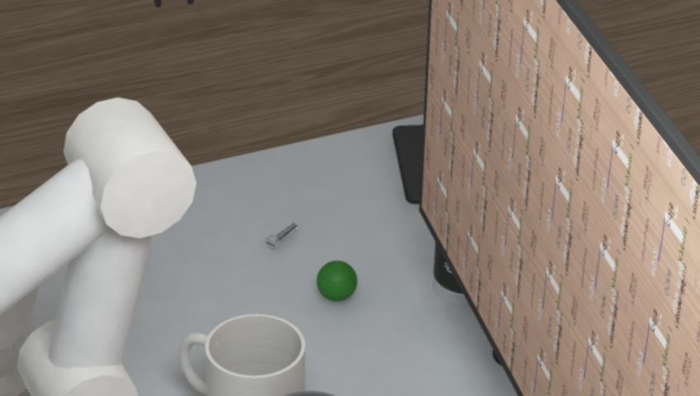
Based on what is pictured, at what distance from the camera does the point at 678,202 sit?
41.97 inches

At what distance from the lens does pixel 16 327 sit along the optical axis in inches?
60.25

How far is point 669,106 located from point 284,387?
2208 mm

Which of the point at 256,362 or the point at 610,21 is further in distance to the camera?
the point at 610,21

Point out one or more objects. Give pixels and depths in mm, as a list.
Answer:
- mug [248, 356]: 1566 mm

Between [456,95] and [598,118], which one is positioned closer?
[598,118]

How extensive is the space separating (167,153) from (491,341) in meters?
0.36

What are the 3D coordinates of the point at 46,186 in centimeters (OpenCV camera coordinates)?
(-22.1, -0.8, 128.9)

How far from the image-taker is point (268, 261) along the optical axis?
176.5cm

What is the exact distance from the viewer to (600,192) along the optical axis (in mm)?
1188

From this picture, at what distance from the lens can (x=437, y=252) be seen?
1699 mm

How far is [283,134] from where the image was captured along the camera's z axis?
345.0 cm

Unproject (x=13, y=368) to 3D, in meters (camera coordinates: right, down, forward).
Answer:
(-0.299, 0.152, 1.571)

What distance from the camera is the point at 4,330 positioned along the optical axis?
1.51 meters

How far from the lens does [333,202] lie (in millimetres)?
1850

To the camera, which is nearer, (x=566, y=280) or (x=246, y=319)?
(x=566, y=280)

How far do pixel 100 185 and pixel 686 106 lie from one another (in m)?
2.46

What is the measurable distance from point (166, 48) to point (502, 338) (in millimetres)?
2366
